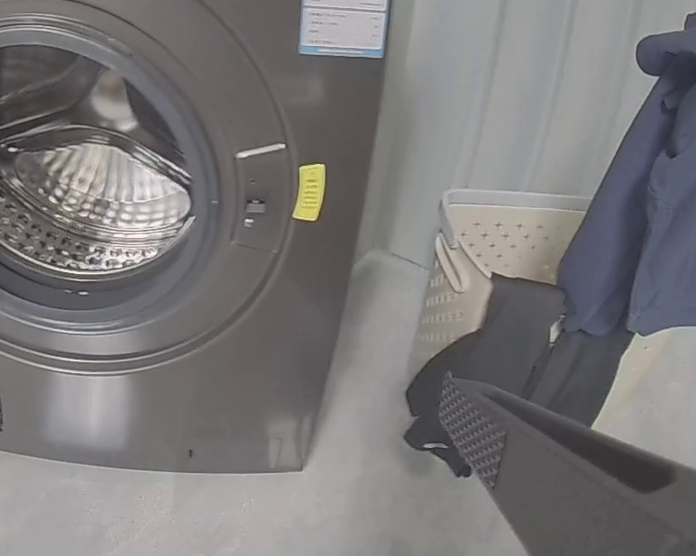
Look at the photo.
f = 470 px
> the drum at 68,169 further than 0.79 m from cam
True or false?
false
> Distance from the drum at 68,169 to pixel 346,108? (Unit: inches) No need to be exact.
19 in
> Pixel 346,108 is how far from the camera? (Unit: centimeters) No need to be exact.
36 cm
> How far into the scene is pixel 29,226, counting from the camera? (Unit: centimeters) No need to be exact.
53 cm
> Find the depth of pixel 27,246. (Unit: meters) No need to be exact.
0.49 m
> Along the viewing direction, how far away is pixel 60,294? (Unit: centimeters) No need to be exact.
46 cm
